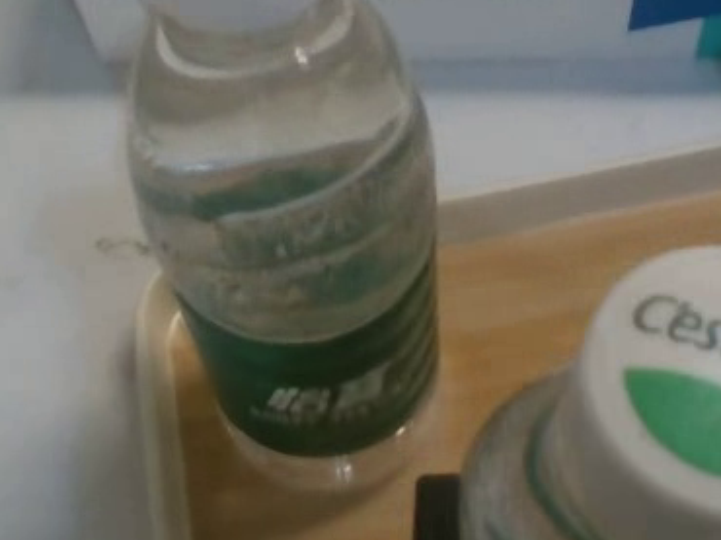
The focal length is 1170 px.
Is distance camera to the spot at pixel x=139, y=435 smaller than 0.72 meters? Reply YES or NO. YES.
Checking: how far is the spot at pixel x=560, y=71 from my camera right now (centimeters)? Somewhere near 39.9 centimeters.
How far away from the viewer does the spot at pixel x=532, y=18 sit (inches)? Depth: 15.2 inches.
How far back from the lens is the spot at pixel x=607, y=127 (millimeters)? Estimated at 386 millimeters.
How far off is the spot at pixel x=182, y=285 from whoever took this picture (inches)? Depth: 9.2 inches.
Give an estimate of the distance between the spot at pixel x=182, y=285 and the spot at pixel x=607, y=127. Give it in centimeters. About 19.8 centimeters apart.
